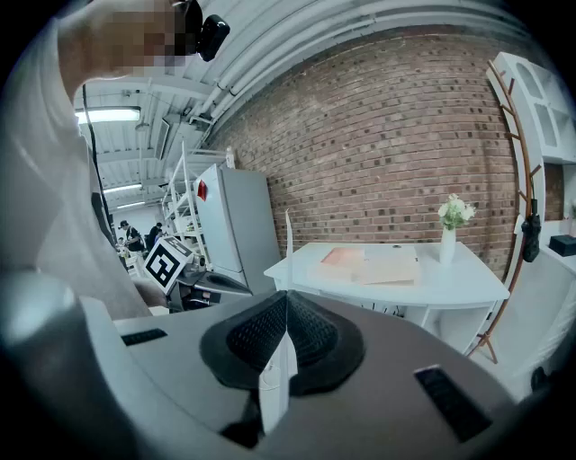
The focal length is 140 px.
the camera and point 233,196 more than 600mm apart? yes
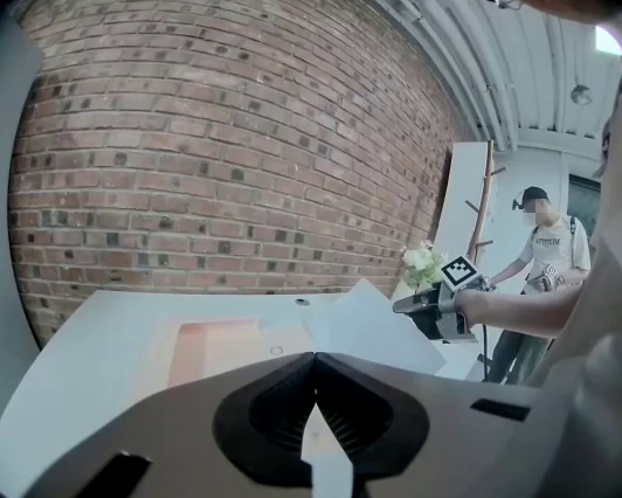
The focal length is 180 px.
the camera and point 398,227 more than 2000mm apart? no
